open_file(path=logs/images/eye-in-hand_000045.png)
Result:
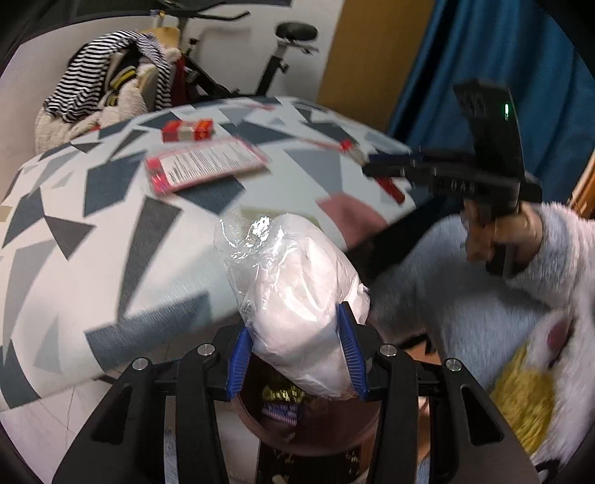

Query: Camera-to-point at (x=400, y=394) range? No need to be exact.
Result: 52 mm
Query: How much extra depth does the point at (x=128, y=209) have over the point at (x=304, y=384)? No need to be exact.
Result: 84 mm
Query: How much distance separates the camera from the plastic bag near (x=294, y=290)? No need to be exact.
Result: 121 mm
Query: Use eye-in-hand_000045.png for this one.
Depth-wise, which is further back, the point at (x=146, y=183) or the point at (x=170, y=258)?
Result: the point at (x=146, y=183)
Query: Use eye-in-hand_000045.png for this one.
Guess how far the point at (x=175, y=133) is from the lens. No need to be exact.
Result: 320 mm
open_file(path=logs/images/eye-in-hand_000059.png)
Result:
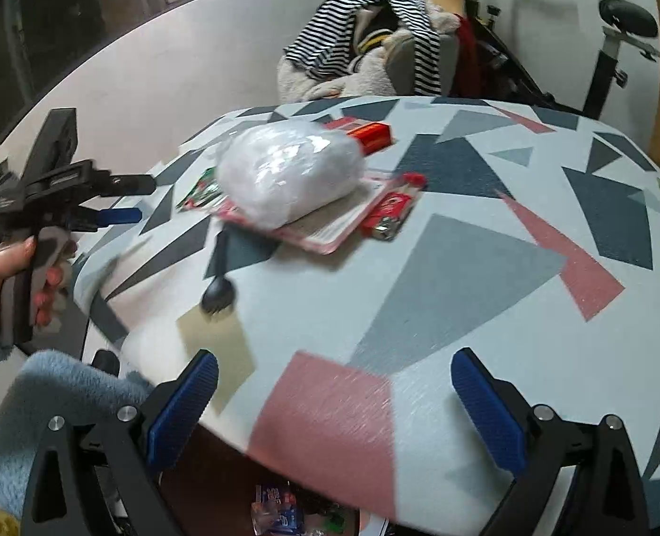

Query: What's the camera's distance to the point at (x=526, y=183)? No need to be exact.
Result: 217 mm
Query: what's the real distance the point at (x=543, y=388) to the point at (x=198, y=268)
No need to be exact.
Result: 263 mm
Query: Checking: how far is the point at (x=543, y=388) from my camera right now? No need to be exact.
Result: 106 mm
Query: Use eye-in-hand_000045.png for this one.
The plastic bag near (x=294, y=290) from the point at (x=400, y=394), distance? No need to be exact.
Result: 78 mm
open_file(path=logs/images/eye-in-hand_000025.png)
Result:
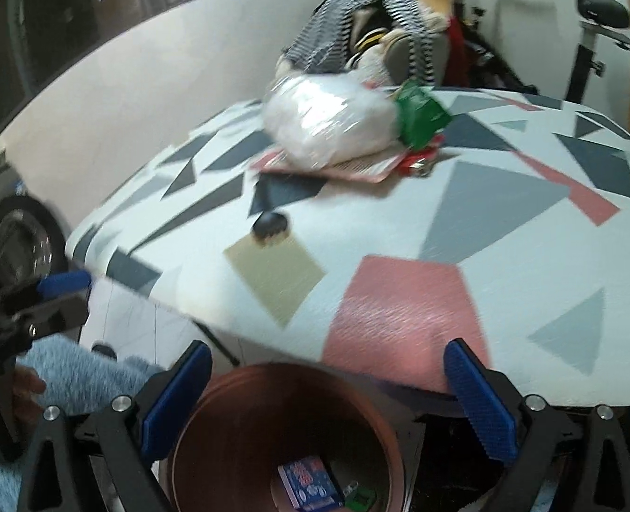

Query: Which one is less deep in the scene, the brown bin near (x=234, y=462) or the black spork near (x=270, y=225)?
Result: the black spork
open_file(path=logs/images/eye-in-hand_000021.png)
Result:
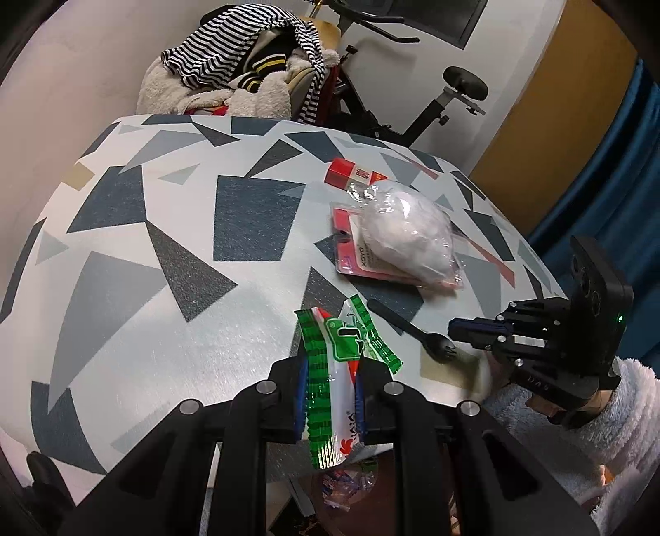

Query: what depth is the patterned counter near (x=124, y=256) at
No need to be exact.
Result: 182 mm
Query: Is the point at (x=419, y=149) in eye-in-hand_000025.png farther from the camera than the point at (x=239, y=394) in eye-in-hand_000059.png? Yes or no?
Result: yes
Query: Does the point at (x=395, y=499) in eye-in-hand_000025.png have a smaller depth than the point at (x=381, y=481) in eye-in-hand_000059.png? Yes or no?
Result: no
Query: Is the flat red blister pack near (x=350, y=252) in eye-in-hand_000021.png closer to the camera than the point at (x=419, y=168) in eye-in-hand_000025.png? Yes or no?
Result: no
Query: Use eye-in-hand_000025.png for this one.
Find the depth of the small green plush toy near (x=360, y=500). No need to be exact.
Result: 334 mm
